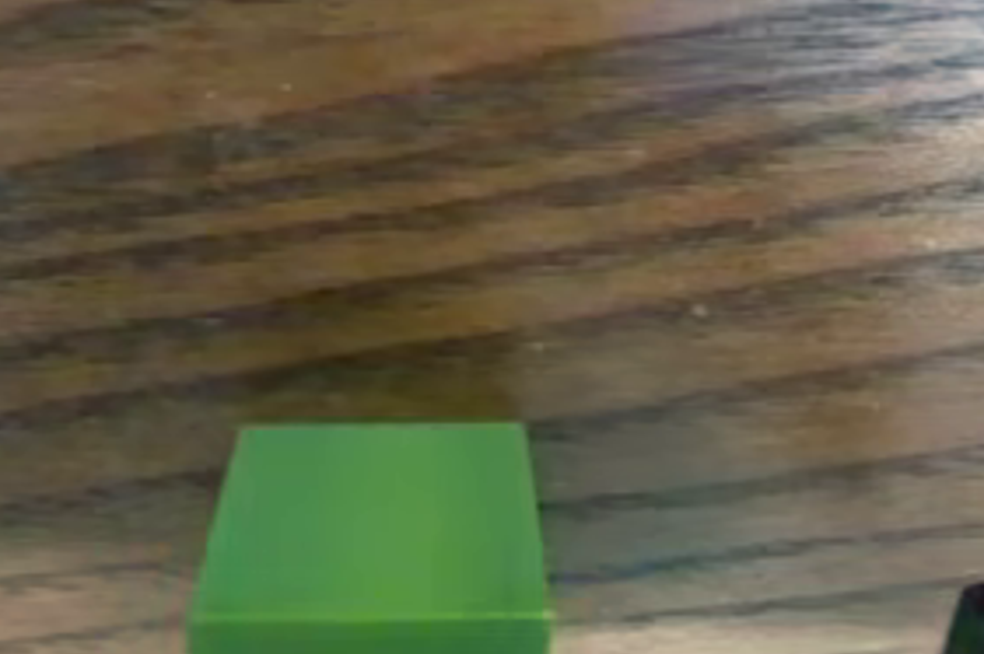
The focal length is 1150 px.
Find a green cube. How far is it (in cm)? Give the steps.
Position in the image: (372, 620)
Opposite edges: (190, 649), (547, 643)
Apparent size = √((547 − 190)² + (649 − 643)²) = 357 px
True size ≈ 2.5 cm
Depth = focal length × true size / apparent size = 1150 × 2.5 / 357 = 8.1 cm
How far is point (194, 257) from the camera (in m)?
0.097
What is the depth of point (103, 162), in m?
0.093
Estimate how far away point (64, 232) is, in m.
0.096
